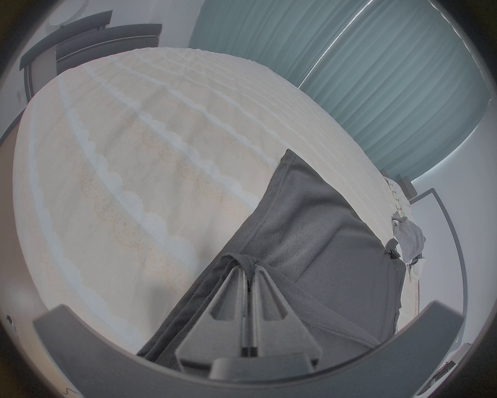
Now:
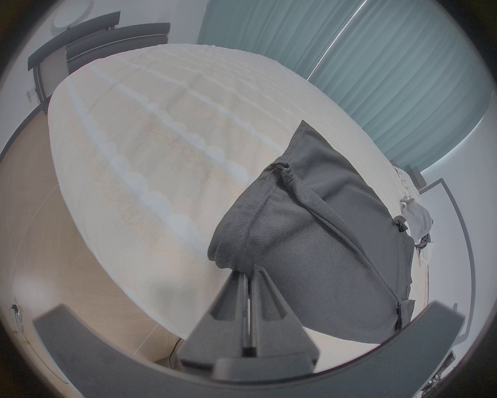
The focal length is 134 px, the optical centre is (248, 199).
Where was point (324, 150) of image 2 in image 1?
[314, 190]
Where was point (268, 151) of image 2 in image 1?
[232, 204]
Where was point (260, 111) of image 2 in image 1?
[232, 135]
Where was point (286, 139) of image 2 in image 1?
[262, 176]
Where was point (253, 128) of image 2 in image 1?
[215, 167]
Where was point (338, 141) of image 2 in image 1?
[329, 164]
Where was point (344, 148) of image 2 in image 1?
[335, 171]
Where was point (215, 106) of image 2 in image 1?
[169, 136]
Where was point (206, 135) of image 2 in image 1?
[146, 190]
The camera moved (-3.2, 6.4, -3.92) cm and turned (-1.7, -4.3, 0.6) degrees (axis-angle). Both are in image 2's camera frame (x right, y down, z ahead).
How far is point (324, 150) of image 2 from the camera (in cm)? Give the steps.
Same point in image 1: (314, 190)
Lens distortion: too large to triangulate
Depth ≈ 21.5 cm
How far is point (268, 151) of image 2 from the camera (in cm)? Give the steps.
Same point in image 1: (232, 204)
Lens distortion: small
Corrected for the turn = (232, 204) rotated by (1.7, 4.3, -0.6) degrees = (242, 200)
Disparity in y = 200 - 151 = 49 px
Pixels from centre = 200 - 199 = 1 px
Depth = (focal length · move down - pixels from centre · move ahead) / disparity = (134 · 6.4 - 1 · (-3.92)) / 49 = (857.6 - (-3.92)) / 49 = 861.52 / 49 = 17.6 cm
